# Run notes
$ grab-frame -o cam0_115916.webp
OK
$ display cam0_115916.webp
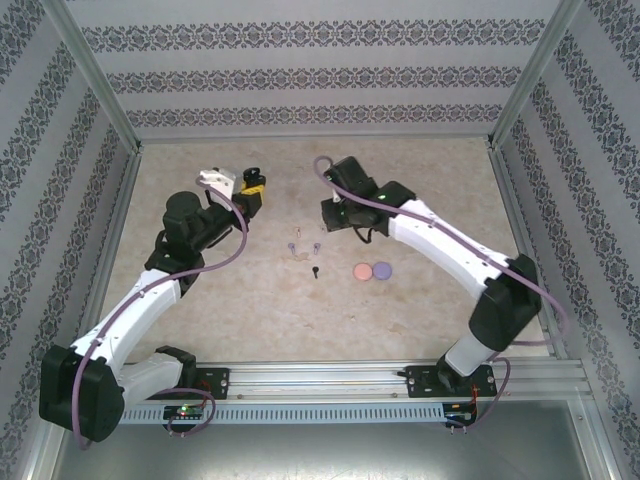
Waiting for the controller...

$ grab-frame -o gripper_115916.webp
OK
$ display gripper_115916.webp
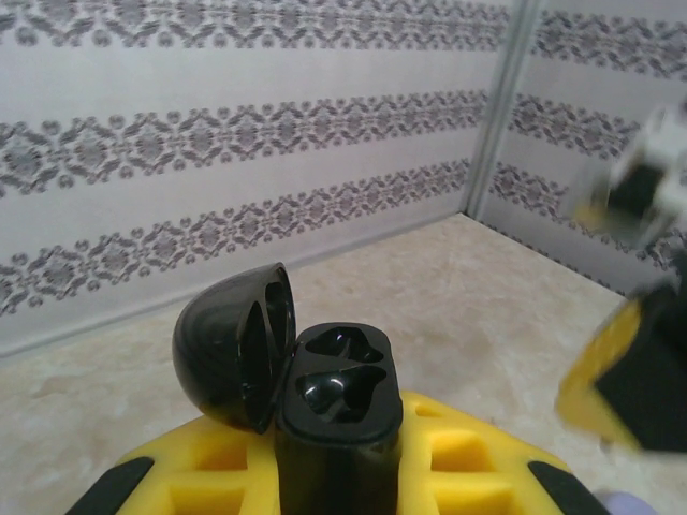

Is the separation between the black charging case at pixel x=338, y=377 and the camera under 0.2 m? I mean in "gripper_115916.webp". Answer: Yep.
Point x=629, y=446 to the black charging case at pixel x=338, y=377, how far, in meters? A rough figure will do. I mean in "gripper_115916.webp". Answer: ~0.18 m.
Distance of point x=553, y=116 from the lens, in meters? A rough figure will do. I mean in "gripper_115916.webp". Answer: ~0.74 m.
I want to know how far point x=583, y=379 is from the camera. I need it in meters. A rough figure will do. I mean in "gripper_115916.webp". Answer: ~0.20 m.
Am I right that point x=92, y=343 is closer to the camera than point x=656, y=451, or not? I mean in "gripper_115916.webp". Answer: Nope.
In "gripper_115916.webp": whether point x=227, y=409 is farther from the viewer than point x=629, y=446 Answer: Nope.
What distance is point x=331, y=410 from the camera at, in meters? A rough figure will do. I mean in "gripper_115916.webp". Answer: ~0.07 m.
